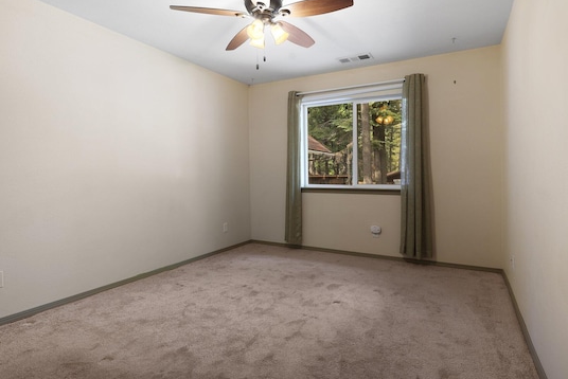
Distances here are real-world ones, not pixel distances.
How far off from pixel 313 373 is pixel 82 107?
9.23 feet

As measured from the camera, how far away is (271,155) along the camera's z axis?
4799mm

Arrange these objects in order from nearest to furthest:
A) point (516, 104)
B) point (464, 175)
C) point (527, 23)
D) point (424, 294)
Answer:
point (527, 23), point (516, 104), point (424, 294), point (464, 175)

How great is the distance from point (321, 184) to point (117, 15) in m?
3.06

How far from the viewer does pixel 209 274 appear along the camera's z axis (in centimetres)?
349

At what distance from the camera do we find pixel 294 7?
211 centimetres

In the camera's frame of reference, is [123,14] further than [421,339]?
Yes

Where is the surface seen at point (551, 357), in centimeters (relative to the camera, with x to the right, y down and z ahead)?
(126, 79, 150)

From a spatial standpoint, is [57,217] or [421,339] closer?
[421,339]

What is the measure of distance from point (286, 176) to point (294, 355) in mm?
2933

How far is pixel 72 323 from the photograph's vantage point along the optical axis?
92.9 inches

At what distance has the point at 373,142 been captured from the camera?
4.22m

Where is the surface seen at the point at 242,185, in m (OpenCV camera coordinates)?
(-0.64, -0.06, 4.83)

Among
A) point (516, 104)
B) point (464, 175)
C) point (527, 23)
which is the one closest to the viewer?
point (527, 23)

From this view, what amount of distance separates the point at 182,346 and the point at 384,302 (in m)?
1.63

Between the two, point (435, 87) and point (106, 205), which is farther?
point (435, 87)

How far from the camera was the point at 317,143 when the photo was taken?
15.4 ft

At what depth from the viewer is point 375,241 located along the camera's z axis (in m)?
4.06

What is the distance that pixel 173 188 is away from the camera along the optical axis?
372 centimetres

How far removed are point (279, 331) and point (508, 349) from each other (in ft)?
4.69

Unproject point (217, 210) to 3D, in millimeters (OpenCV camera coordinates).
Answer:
(-912, 279, 4369)

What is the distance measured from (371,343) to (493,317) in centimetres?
105

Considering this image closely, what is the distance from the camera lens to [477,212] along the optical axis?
3493mm
